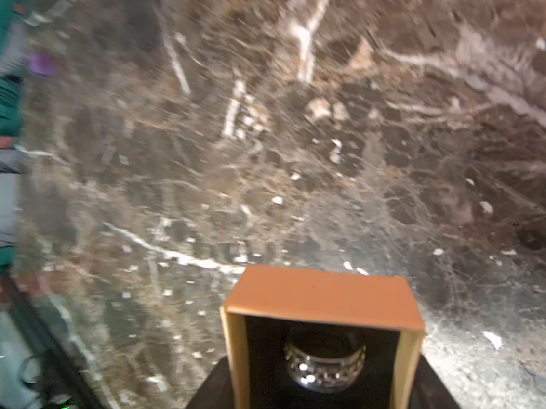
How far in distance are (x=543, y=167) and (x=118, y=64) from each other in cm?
33.8

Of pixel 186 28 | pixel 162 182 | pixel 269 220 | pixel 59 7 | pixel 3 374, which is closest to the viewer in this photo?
pixel 269 220

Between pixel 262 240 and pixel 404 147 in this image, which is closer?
pixel 404 147

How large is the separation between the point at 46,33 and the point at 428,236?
0.479 m

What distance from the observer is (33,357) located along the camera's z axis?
48.9 centimetres

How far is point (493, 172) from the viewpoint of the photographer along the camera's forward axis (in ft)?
0.416

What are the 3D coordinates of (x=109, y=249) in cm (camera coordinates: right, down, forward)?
(-15.9, 4.0, 34.9)

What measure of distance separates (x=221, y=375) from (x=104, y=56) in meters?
0.336

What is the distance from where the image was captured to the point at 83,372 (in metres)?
0.404

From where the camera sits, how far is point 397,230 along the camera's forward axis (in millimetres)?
156

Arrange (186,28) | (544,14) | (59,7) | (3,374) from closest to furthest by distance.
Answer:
(544,14)
(186,28)
(59,7)
(3,374)

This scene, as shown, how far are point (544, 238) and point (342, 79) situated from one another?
0.116 metres

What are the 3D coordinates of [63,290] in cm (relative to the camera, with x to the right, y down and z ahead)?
(-24.5, 9.4, 42.8)

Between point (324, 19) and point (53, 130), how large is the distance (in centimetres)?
37.9

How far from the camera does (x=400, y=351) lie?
0.076 meters

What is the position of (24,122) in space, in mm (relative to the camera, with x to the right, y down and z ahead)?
(-331, -105, 480)

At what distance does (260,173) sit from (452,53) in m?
0.126

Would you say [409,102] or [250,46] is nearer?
[409,102]

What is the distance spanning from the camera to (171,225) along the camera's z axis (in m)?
0.279

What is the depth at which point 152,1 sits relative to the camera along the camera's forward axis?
0.275m

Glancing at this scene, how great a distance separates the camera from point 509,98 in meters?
0.121

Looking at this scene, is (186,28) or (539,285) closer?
(539,285)

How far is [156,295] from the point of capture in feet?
0.985
